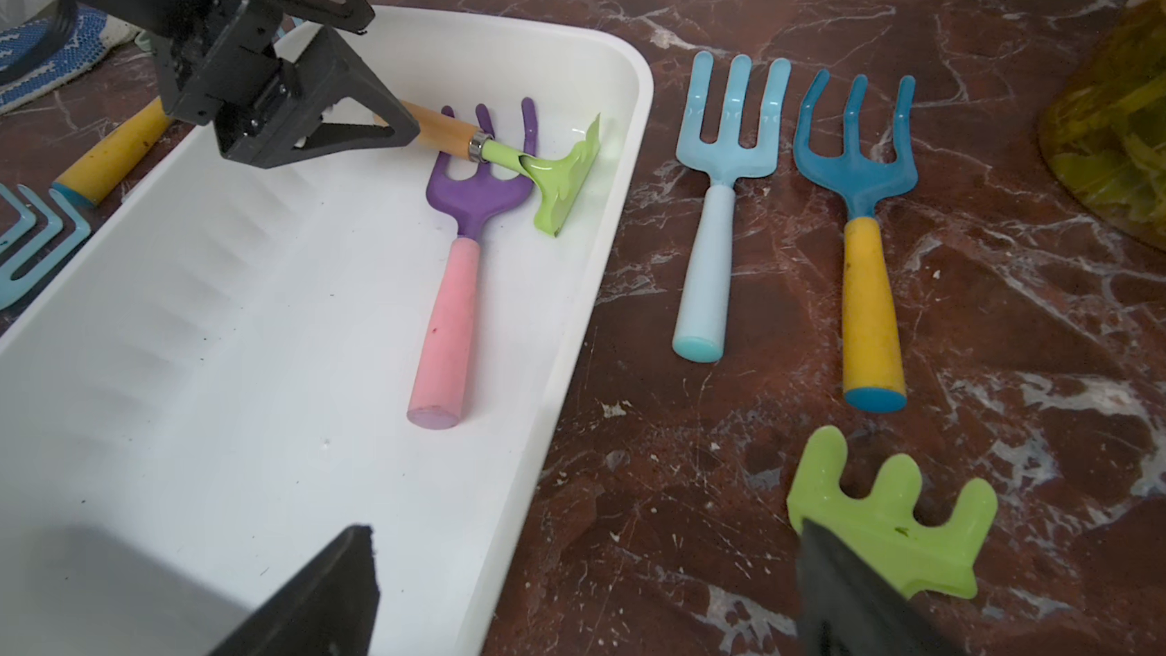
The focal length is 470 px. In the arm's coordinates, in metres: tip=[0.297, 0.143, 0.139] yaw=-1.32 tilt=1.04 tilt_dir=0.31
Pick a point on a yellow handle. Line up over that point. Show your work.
Yellow handle: at (875, 381)
Spot straight below the gripper: (613, 575)
Offset right in the image ≈ 0.124 m
Offset up in the image ≈ 0.072 m
Image right, in the arm's axes = (cos(yaw), sin(yaw)) = (cos(-1.32), sin(-1.32)) = (0.248, -0.969)
Image up, in the arm's axes = (-sin(yaw), cos(yaw)) = (0.969, 0.248)
Move = offset right × image right + offset up × image up = 0.124 × (0.248, -0.969) + 0.072 × (0.969, 0.248) = (0.101, -0.102) m
Goal = tip + move = (0.297, 0.143) + (0.101, -0.102) = (0.398, 0.041) m
Distance to move = √(0.101² + (-0.102)²) = 0.144 m
Lined up before moving (within 0.02 m)? 0.144 ≥ 0.02, so no
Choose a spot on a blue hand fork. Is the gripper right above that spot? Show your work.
Blue hand fork: at (866, 181)
Spot straight below the gripper: (613, 575)
Offset right in the image ≈ 0.161 m
Offset up in the image ≈ 0.195 m
Image right, in the arm's axes = (cos(yaw), sin(yaw)) = (cos(-1.32), sin(-1.32)) = (0.248, -0.969)
Image up, in the arm's axes = (-sin(yaw), cos(yaw)) = (0.969, 0.248)
Move = offset right × image right + offset up × image up = 0.161 × (0.248, -0.969) + 0.195 × (0.969, 0.248) = (0.229, -0.108) m
Goal = tip + move = (0.297, 0.143) + (0.229, -0.108) = (0.526, 0.035) m
Distance to move = √(0.229² + (-0.108)²) = 0.253 m
Lined up (within 0.02 m)? 0.253 ≥ 0.02, so no
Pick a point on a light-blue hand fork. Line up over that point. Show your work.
Light-blue hand fork: at (728, 161)
Spot straight below the gripper: (613, 575)
Offset right in the image ≈ 0.081 m
Offset up in the image ≈ 0.217 m
Image right, in the arm's axes = (cos(yaw), sin(yaw)) = (cos(-1.32), sin(-1.32)) = (0.248, -0.969)
Image up, in the arm's axes = (-sin(yaw), cos(yaw)) = (0.969, 0.248)
Move = offset right × image right + offset up × image up = 0.081 × (0.248, -0.969) + 0.217 × (0.969, 0.248) = (0.230, -0.025) m
Goal = tip + move = (0.297, 0.143) + (0.230, -0.025) = (0.527, 0.118) m
Distance to move = √(0.230² + (-0.025)²) = 0.231 m
Lined up before moving (within 0.02 m)? 0.231 ≥ 0.02, so no
